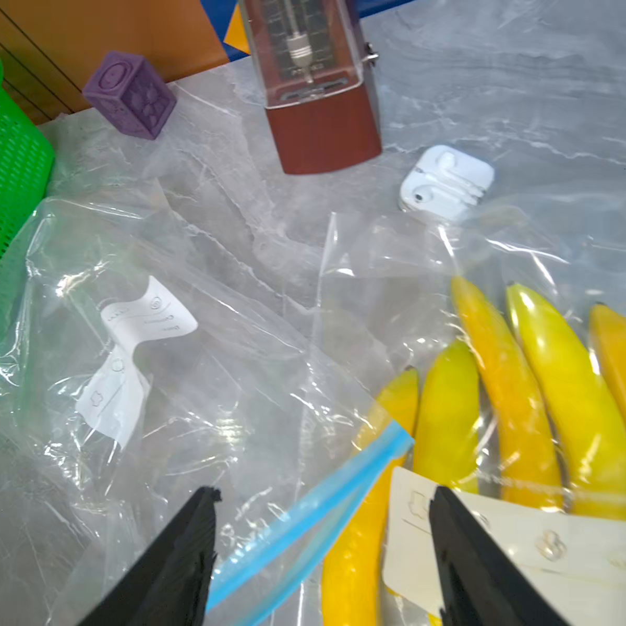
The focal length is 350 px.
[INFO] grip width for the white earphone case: 5.7cm
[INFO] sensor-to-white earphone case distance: 27.4cm
